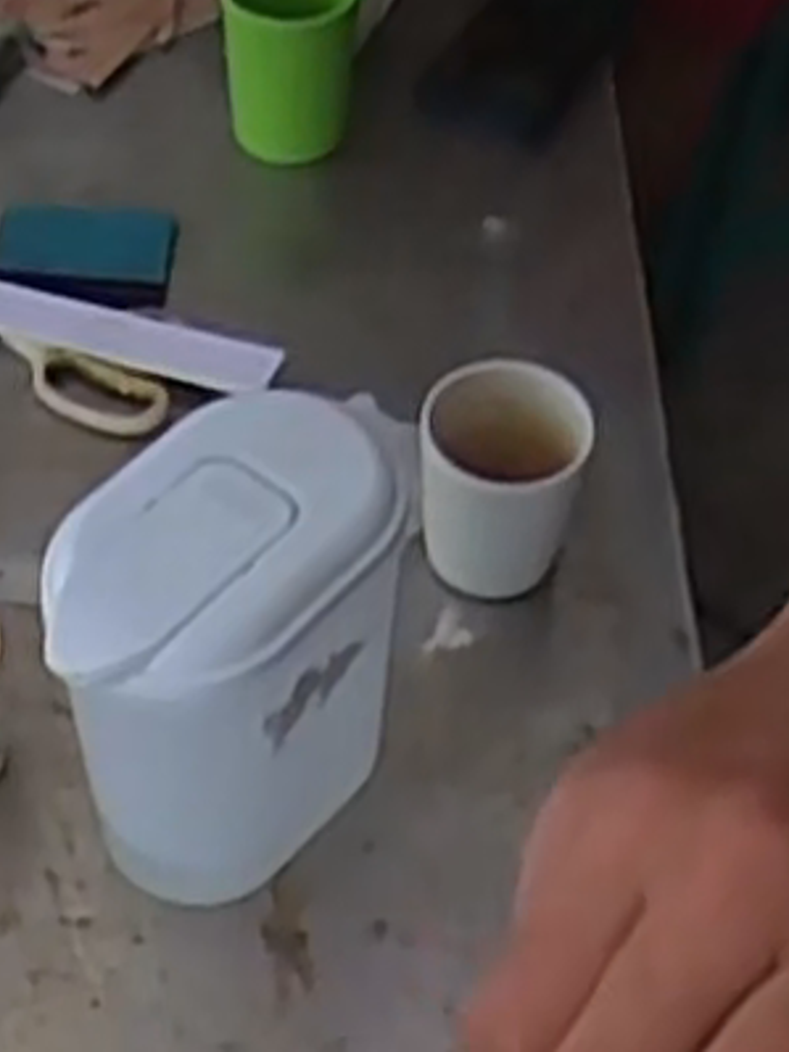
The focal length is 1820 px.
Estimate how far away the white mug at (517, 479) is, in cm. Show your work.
Opposite edges: (505, 358), (505, 600)
True size ~ 10.7 cm
Size in pixels = 600 - 358 = 242 px
Depth = focal length * true size / size in pixels = 1820 * 10.7 / 242 = 80.5 cm
